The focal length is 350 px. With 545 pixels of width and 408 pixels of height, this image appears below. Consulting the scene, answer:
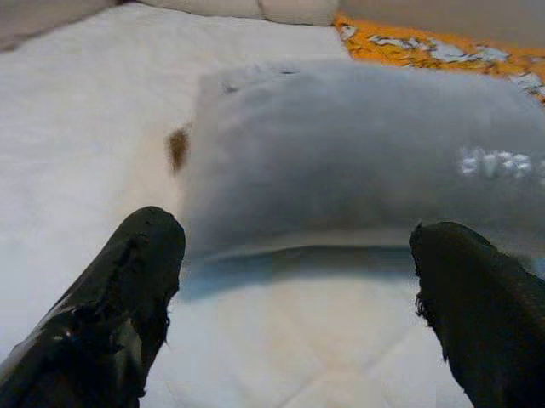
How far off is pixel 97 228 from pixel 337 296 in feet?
0.769

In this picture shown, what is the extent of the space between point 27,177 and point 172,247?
375 mm

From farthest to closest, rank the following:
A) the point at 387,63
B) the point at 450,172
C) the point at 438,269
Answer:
1. the point at 387,63
2. the point at 450,172
3. the point at 438,269

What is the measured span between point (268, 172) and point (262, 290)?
0.114m

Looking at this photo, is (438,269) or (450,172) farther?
(450,172)

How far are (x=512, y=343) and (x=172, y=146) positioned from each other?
398 millimetres

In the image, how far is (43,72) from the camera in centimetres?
59.8

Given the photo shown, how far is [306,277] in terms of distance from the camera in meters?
0.314

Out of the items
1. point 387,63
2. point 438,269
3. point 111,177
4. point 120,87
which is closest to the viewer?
point 438,269

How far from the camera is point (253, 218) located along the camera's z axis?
0.242 meters

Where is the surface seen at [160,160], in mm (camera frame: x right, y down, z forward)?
(-137, -51, 428)

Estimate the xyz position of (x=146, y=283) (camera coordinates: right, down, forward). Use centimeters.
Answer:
(-2.7, 1.8, 7.4)

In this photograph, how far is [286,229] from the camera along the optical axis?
0.246 meters

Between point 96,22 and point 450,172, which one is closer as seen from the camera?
point 450,172

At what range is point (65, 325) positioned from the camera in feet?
0.183

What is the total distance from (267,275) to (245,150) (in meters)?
0.121

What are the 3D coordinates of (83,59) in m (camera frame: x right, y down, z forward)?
(-0.364, -0.273, 0.664)

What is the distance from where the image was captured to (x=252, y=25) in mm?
979

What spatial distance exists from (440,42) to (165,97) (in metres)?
0.921

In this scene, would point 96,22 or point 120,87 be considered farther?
point 96,22

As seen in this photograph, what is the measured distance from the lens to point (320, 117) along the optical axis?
0.253m

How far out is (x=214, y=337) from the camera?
0.266 metres

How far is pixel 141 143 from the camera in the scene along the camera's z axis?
0.454 meters
